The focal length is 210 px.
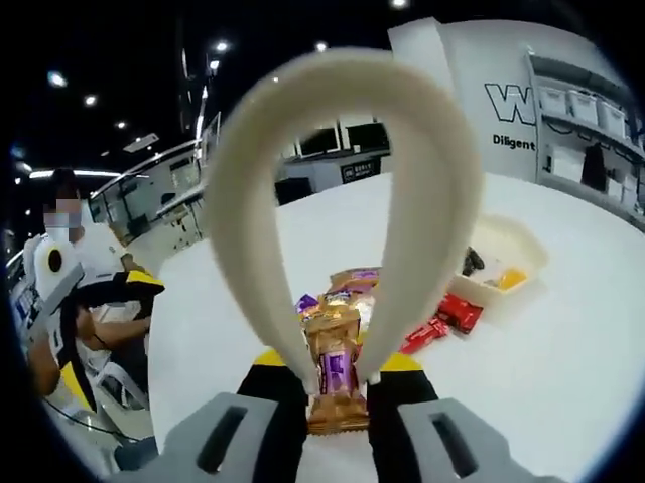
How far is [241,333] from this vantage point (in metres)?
0.21

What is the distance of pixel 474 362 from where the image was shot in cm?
13.2

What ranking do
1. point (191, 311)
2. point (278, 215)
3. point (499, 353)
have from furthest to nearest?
point (278, 215) > point (191, 311) > point (499, 353)

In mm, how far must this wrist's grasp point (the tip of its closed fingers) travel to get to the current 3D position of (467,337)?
119

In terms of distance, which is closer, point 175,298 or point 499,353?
point 499,353

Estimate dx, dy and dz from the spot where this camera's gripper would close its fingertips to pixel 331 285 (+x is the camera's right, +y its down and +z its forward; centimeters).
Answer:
(-1.5, -1.3, 12.7)

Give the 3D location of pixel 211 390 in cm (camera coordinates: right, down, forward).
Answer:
(-11.5, 13.2, 14.1)

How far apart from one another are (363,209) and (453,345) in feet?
1.21

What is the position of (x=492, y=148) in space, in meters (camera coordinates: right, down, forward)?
(1.884, -1.211, 1.786)

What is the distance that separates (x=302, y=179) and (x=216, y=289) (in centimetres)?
254.2

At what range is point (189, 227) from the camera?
338.2cm

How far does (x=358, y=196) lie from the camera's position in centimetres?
57.6

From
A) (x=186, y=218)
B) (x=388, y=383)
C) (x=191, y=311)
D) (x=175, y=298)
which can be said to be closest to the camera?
(x=388, y=383)

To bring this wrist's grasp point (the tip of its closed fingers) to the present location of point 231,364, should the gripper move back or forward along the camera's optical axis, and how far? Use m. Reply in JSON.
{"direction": "forward", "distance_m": 0.042}

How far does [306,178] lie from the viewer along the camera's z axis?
2.62 metres

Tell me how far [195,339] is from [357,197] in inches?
19.86

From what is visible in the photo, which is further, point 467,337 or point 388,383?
point 467,337

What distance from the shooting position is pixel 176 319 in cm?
23.3

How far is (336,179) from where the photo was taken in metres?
2.22

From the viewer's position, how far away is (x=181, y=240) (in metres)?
3.24

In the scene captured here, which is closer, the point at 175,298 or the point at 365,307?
the point at 365,307

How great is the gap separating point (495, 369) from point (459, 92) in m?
3.03

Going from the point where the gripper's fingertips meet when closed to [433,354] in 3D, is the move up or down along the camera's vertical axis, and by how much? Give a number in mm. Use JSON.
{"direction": "down", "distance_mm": 35}

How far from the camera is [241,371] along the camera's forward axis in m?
0.16

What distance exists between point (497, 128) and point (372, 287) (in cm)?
271.5

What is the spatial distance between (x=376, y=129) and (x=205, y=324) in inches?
123.31

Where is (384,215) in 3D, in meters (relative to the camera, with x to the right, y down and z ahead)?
(0.105, -0.071, 0.426)
